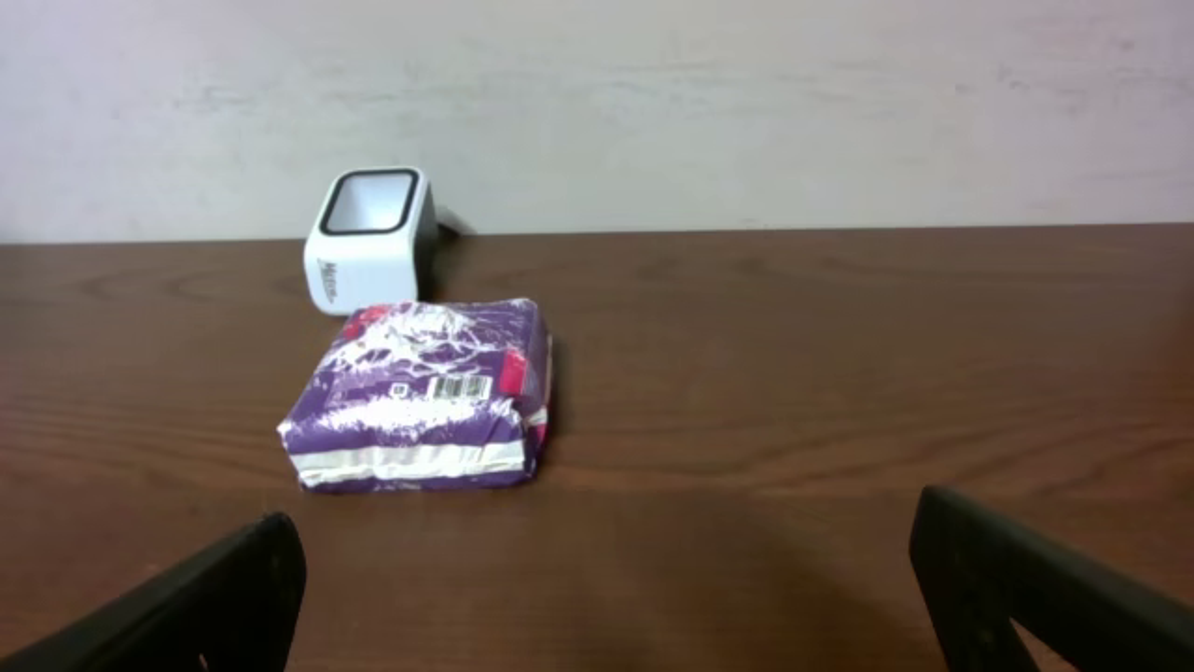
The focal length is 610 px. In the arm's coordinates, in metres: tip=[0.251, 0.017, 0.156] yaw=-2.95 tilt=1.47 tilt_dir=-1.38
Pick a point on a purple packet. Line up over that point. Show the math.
Purple packet: at (416, 417)
Where the gripper would land: below the image
Gap right in the image ≈ -0.093 m
Gap up in the image ≈ 0.174 m
Image right, in the arm's axes = (cos(yaw), sin(yaw)) = (cos(-2.95), sin(-2.95)) = (-0.982, -0.190)
Image up, in the arm's axes = (-sin(yaw), cos(yaw)) = (0.190, -0.982)
Move = gap right * image right + gap up * image up = -0.093 * (-0.982, -0.190) + 0.174 * (0.190, -0.982) = (0.124, -0.153) m
Goal = tip + move = (0.251, 0.017) + (0.124, -0.153) = (0.375, -0.136) m
Length of the move = sqrt(0.124^2 + (-0.153)^2) = 0.197 m
Lined up before the move (within 0.02 m)? 0.197 >= 0.02, so no
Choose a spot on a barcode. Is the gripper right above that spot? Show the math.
Barcode: at (450, 389)
Where the gripper would land: below the image
Gap right in the image ≈ -0.077 m
Gap up in the image ≈ 0.189 m
Image right, in the arm's axes = (cos(yaw), sin(yaw)) = (cos(-2.95), sin(-2.95)) = (-0.982, -0.190)
Image up, in the arm's axes = (-sin(yaw), cos(yaw)) = (0.190, -0.982)
Move = gap right * image right + gap up * image up = -0.077 * (-0.982, -0.190) + 0.189 * (0.190, -0.982) = (0.112, -0.171) m
Goal = tip + move = (0.251, 0.017) + (0.112, -0.171) = (0.363, -0.154) m
Length of the move = sqrt(0.112^2 + (-0.171)^2) = 0.204 m
Lined up (within 0.02 m)? 0.204 >= 0.02, so no
